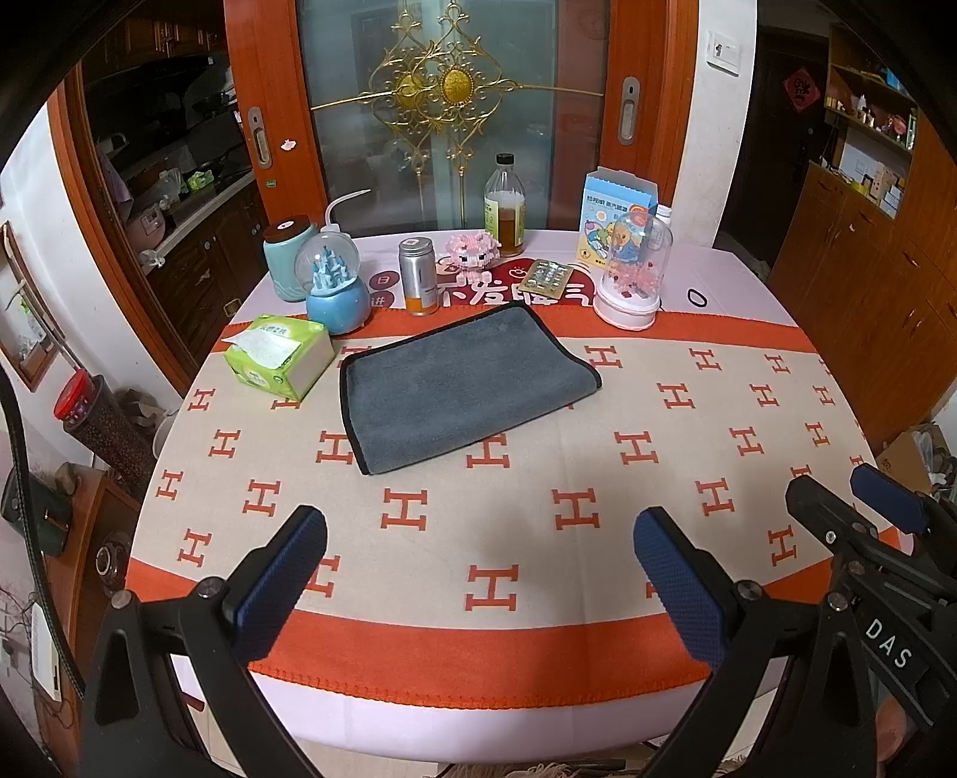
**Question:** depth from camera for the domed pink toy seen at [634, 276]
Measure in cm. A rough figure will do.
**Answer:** 47 cm

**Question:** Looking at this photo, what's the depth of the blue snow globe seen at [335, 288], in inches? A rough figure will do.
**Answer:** 19 in

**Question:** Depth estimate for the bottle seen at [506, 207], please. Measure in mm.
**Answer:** 576 mm

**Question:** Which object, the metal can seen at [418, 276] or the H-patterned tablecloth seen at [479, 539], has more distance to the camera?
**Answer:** the metal can

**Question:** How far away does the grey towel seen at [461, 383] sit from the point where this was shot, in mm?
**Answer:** 443 mm

